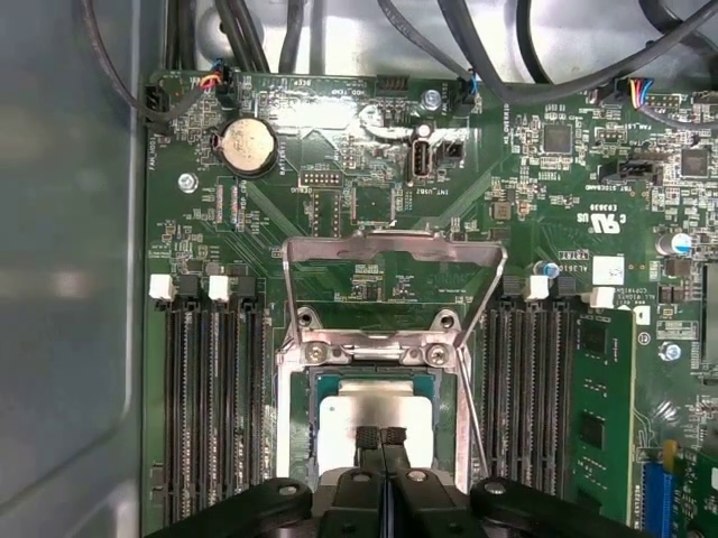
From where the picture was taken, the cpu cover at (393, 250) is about 17.5 centimeters away.
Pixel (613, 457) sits 15.2 centimeters from the camera.
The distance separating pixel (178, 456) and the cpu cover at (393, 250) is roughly 11.5 centimeters.
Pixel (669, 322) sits 18.0 centimeters from the camera.
